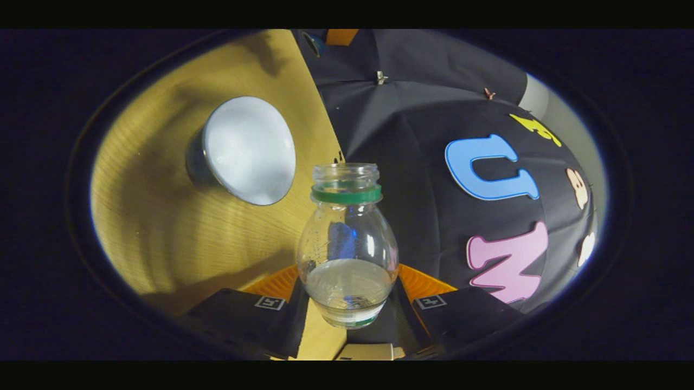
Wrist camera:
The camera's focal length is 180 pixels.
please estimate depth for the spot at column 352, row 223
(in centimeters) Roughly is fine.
around 9 centimeters
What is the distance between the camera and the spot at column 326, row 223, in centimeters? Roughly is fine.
around 9 centimeters
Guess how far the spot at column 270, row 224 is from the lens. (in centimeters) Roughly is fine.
around 14 centimeters
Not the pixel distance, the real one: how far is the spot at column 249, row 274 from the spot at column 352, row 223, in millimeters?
around 88 millimeters
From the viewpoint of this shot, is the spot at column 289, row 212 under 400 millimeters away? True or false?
true
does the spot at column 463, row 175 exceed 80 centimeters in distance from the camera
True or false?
false
